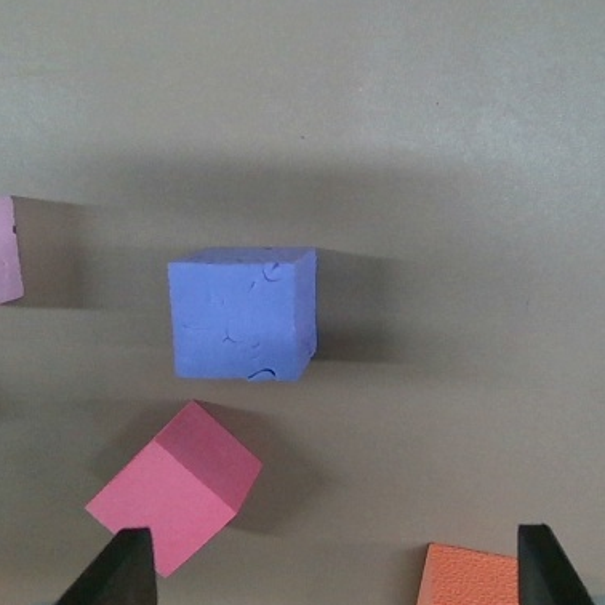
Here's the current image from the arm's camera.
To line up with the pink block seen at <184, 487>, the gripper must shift left.
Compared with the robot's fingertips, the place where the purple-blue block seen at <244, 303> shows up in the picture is higher.
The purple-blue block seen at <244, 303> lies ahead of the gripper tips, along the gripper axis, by 14.2 cm.
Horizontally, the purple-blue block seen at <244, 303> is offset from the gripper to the left.
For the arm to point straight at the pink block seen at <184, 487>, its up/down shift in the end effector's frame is 5.1 cm down.
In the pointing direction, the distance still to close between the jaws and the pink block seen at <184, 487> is 15.5 cm.
